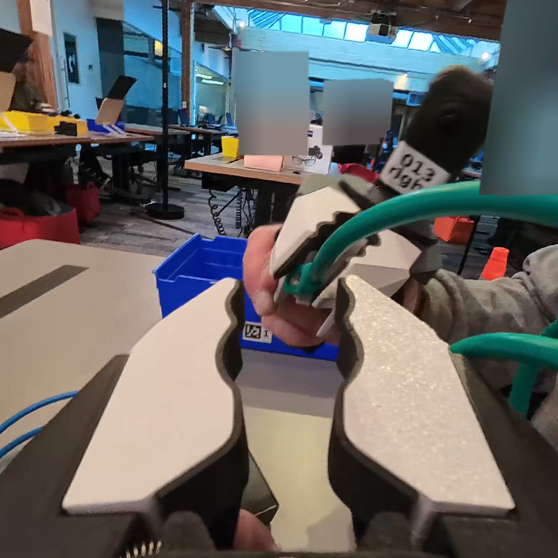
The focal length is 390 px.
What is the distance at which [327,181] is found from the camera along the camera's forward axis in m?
0.243

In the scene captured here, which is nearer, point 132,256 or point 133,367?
point 133,367

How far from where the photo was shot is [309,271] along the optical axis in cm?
14.3

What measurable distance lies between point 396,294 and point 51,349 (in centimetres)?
44.6

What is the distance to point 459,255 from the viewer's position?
3958mm

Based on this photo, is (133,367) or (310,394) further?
(310,394)

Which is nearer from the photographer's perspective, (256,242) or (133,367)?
(133,367)

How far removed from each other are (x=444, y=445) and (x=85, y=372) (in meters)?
0.482

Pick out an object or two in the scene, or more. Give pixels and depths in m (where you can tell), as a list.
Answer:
- grey table [26,326]: 0.544 m
- blue bin [197,276]

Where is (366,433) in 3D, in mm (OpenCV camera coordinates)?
(17, 29, 70)

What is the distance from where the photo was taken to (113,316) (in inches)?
23.65

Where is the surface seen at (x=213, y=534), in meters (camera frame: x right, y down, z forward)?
(-0.040, 0.156, 0.224)

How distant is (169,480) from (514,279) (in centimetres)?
45.9

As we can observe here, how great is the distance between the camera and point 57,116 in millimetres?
3043

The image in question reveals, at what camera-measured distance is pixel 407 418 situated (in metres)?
0.073

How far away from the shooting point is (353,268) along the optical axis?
161 mm

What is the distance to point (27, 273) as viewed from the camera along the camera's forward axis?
2.345 ft

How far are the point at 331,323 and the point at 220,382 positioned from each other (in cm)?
11.5
